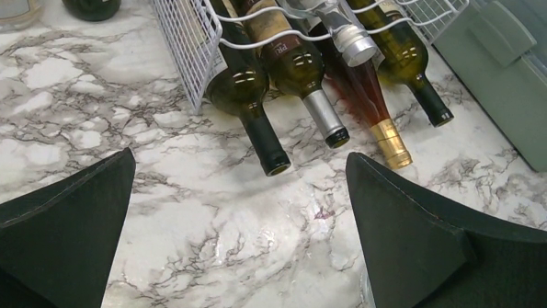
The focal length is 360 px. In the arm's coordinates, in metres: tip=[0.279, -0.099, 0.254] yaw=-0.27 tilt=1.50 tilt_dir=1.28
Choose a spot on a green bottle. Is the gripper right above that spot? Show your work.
Green bottle: at (292, 62)
Spot straight below the gripper: (176, 278)
Offset right in the picture ≈ 0.101 m
Offset up in the picture ≈ 0.235 m
Picture right, in the arm's axes = (cos(yaw), sin(yaw)) = (cos(-0.27), sin(-0.27)) = (0.964, -0.267)
Picture up, in the arm's axes = (-sin(yaw), cos(yaw)) = (0.267, 0.964)
Move = offset right · picture right + offset up · picture up = 0.101 · (0.964, -0.267) + 0.235 · (0.267, 0.964) = (0.160, 0.200) m
New position = tip + move = (0.279, -0.099) + (0.160, 0.200) = (0.439, 0.101) m
Length of the move = √(0.160² + 0.200²) = 0.256 m
Lined up (within 0.02 m)? 0.256 ≥ 0.02, so no
